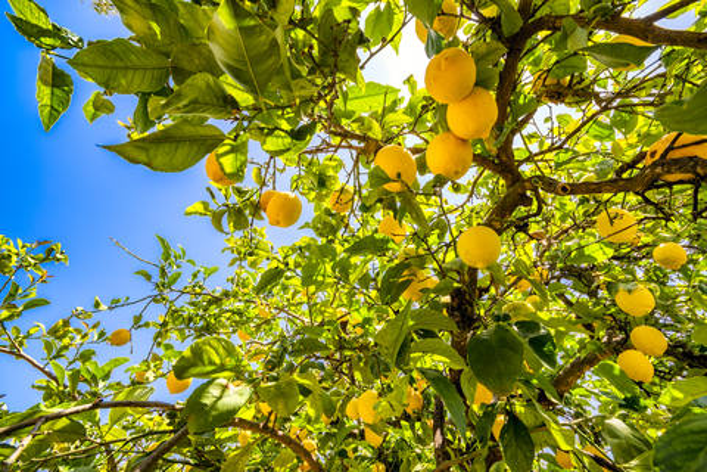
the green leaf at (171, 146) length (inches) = 4.3
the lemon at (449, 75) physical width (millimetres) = 66
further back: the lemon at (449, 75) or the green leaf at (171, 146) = lemon
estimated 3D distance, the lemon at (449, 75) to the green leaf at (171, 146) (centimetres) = 30.8
